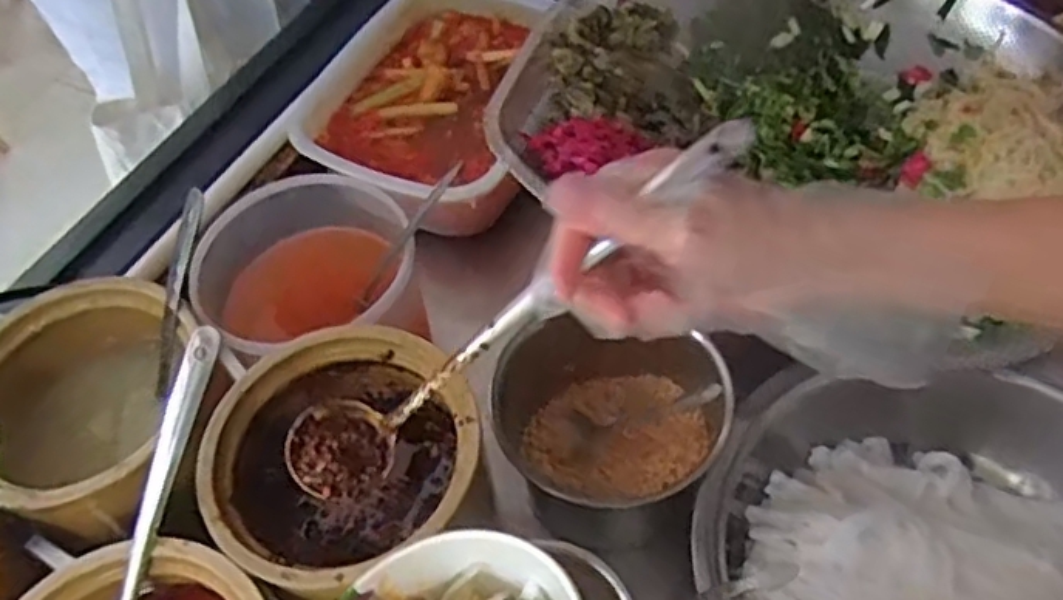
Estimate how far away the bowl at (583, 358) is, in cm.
60.1
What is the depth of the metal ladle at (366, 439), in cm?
39.6
